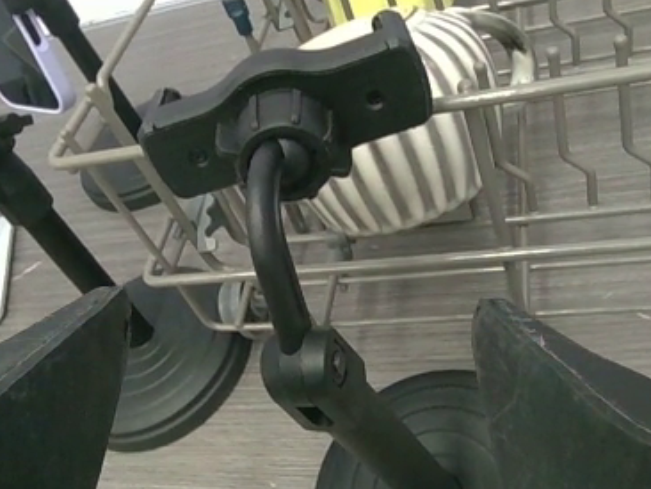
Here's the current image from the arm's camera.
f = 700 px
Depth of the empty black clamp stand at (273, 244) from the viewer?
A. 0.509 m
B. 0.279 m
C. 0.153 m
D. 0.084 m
C. 0.153 m
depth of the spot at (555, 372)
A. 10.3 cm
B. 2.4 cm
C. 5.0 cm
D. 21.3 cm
A. 10.3 cm
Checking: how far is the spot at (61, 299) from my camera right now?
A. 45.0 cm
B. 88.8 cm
A. 45.0 cm
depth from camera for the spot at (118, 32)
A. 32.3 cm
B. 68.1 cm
B. 68.1 cm
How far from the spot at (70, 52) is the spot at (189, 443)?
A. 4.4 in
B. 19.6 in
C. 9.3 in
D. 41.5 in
C. 9.3 in
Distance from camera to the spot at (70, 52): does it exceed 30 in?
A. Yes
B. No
B. No
